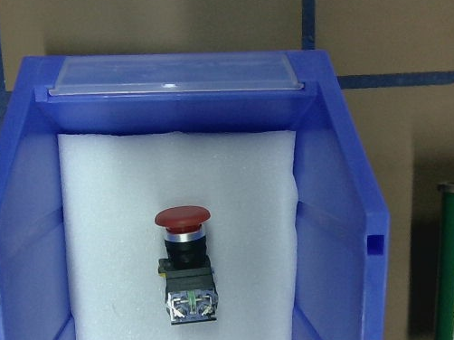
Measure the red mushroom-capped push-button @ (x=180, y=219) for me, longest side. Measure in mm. About 37 mm
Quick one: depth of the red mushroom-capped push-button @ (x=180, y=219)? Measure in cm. About 28.0 cm
